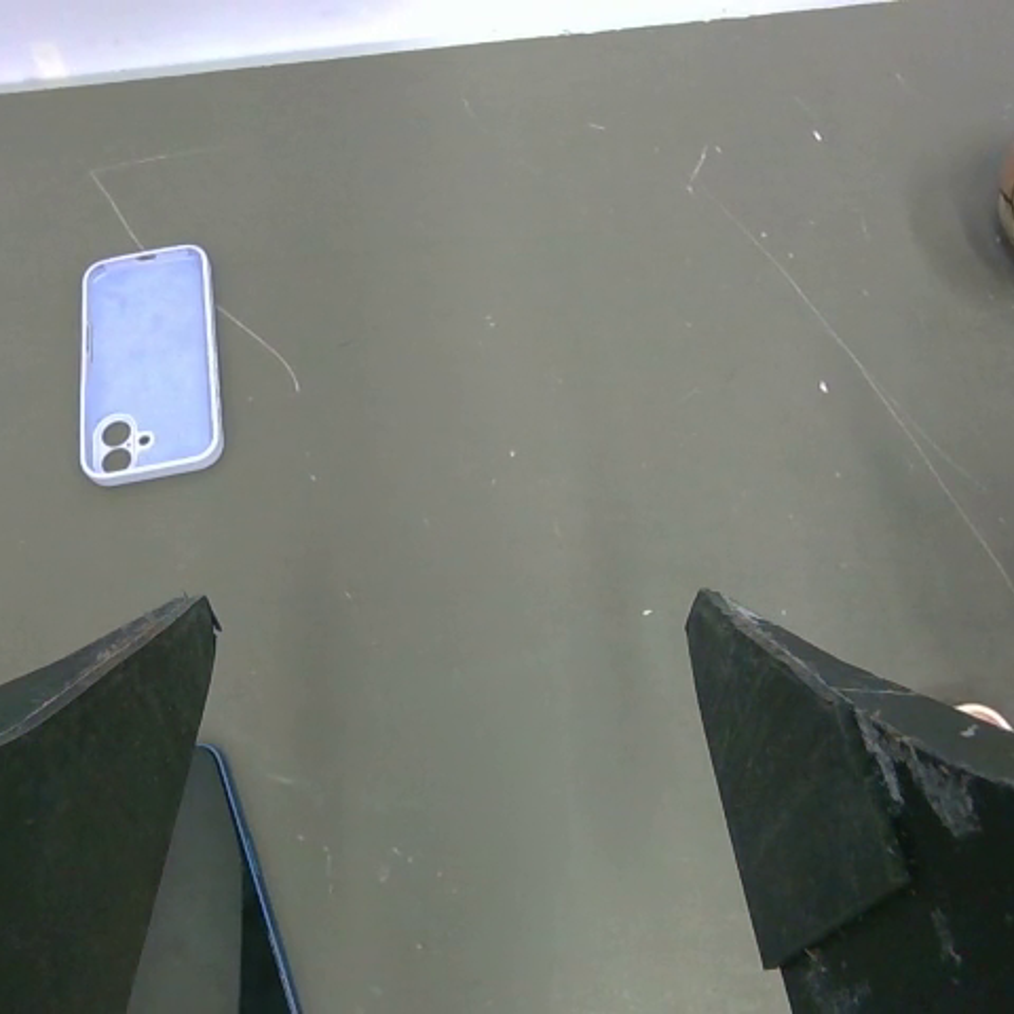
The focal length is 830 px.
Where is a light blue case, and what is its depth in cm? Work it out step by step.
Pixel: (151, 360)
Opposite edges: (83, 369), (216, 360)
Size in pixels = √((216 − 83)² + (369 − 360)²) = 133 px
Actual size ≈ 7.9 cm
Distance from the camera = focal length × actual size ÷ size in pixels = 830 × 7.9 ÷ 133 = 49.3 cm
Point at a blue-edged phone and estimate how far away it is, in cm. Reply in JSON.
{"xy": [212, 960], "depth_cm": 33.6}
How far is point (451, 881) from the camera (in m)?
0.348
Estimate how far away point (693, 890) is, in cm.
33.9
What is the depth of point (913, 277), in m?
0.459
